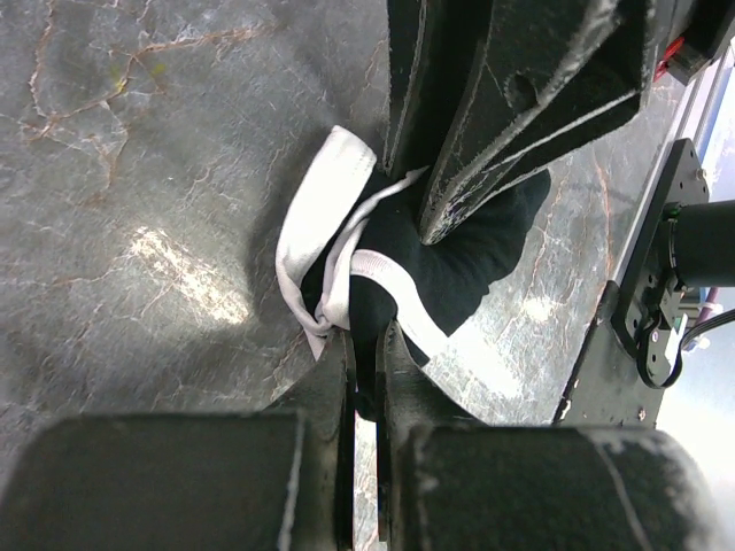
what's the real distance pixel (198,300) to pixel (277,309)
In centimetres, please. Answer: 2.6 centimeters.
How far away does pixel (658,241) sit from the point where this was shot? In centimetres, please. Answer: 32.3 centimeters.
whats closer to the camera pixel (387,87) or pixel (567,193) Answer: Pixel (387,87).
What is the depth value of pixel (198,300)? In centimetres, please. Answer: 13.6 centimeters.
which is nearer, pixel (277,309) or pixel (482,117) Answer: Pixel (482,117).
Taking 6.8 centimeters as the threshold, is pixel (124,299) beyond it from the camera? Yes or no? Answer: Yes.
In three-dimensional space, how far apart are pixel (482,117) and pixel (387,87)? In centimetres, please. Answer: 9.0 centimeters.
